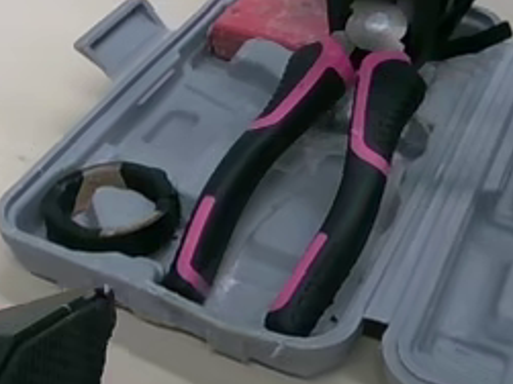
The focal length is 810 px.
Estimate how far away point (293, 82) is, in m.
0.27
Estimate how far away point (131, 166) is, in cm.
27.6
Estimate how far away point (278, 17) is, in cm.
33.8
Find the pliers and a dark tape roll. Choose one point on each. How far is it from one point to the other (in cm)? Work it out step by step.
Pliers: pixel (332, 66), depth ≈ 27.0 cm
Dark tape roll: pixel (68, 199), depth ≈ 26.9 cm
Difference across the image ≈ 9.8 cm
Depth difference = 27.0 − 26.9 = 0.1 cm
Distance = √(difference across the image² + depth difference²) = √(9.8² + 0.1²) = 9.8 cm
